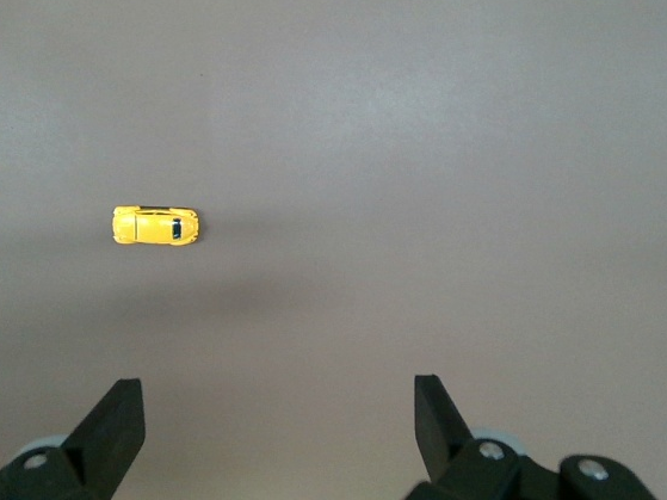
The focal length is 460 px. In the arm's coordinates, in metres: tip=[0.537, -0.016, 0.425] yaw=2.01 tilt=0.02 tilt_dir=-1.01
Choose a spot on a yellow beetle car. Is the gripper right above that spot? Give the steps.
Yellow beetle car: at (136, 224)
Where the gripper would land: (304, 223)
Gap right in the image ≈ -0.201 m
Gap up in the image ≈ 0.004 m
Image right, in the arm's axes = (cos(yaw), sin(yaw)) = (cos(2.01), sin(2.01)) = (-0.425, 0.905)
Image up, in the arm's axes = (-sin(yaw), cos(yaw)) = (-0.905, -0.425)
Move = gap right × image right + gap up × image up = -0.201 × (-0.425, 0.905) + 0.004 × (-0.905, -0.425) = (0.082, -0.184) m
Target = tip + move = (0.537, -0.016) + (0.082, -0.184) = (0.619, -0.200) m
Distance to move = √(0.082² + (-0.184)²) = 0.201 m
Lined up (within 0.02 m)? 0.201 ≥ 0.02, so no
